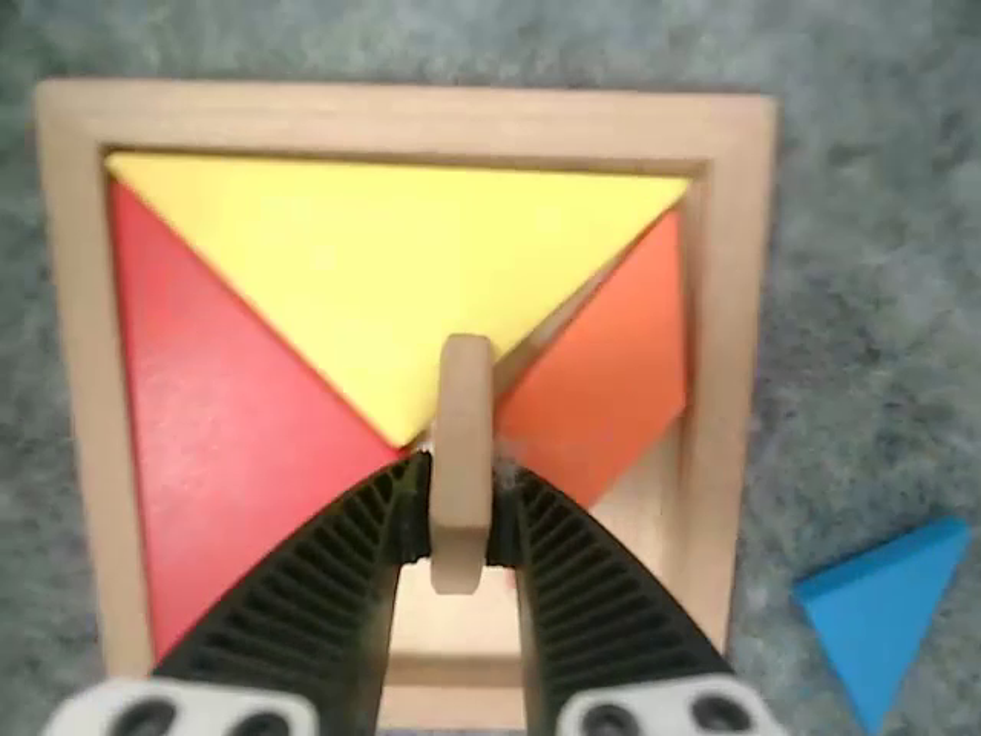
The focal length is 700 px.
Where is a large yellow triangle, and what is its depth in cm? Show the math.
Position in the image: (383, 261)
Endpoints: (385, 438), (397, 164)
Span in the image = √((397 − 385)² + (438 − 164)²) = 274 px
Physical span ≈ 5.1 cm
Distance from the camera = focal length × physical span / span in the image = 700 × 5.1 / 274 = 13.0 cm
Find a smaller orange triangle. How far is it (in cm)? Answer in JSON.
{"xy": [615, 377], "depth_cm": 13.0}
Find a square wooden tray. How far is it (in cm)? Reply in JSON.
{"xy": [414, 120], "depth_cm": 12.0}
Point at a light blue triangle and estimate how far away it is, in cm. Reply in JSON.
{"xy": [883, 606], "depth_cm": 14.1}
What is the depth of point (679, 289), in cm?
12.9
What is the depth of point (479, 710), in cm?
15.1
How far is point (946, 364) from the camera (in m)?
0.136
